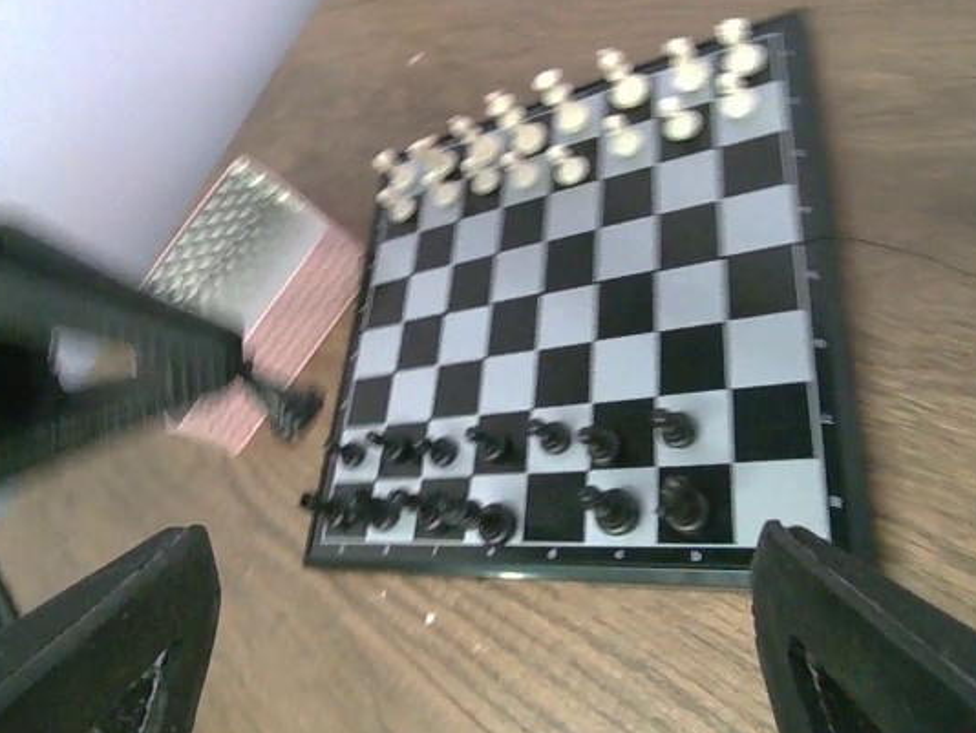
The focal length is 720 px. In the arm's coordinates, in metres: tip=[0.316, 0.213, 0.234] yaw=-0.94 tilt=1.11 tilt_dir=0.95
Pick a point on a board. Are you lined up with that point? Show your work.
Board: pixel (671, 284)
Where the gripper would land if lowered straight down: (816, 699)
Gap right in the image ≈ -0.018 m
Gap up in the image ≈ 0.173 m
Image right, in the arm's axes = (cos(yaw), sin(yaw)) = (cos(-0.94), sin(-0.94)) = (0.590, -0.808)
Image up, in the arm's axes = (-sin(yaw), cos(yaw)) = (0.808, 0.590)
Move = gap right × image right + gap up × image up = -0.018 × (0.590, -0.808) + 0.173 × (0.808, 0.590) = (0.129, 0.117) m
New position = tip + move = (0.316, 0.213) + (0.129, 0.117) = (0.445, 0.330) m
Distance to move = √(0.129² + 0.117²) = 0.174 m
Lined up (within 0.02 m)? 0.174 ≥ 0.02, so no
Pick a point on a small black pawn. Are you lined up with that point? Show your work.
Small black pawn: pixel (554, 435)
Where the gripper would land if lowered straight down: (816, 699)
Gap right in the image ≈ -0.082 m
Gap up in the image ≈ 0.110 m
Image right, in the arm's axes = (cos(yaw), sin(yaw)) = (cos(-0.94), sin(-0.94)) = (0.590, -0.808)
Image up, in the arm's axes = (-sin(yaw), cos(yaw)) = (0.808, 0.590)
Move = gap right × image right + gap up × image up = -0.082 × (0.590, -0.808) + 0.110 × (0.808, 0.590) = (0.041, 0.131) m
New position = tip + move = (0.316, 0.213) + (0.041, 0.131) = (0.357, 0.344) m
Distance to move = √(0.041² + 0.131²) = 0.137 m
Lined up (within 0.02 m)? 0.137 ≥ 0.02, so no
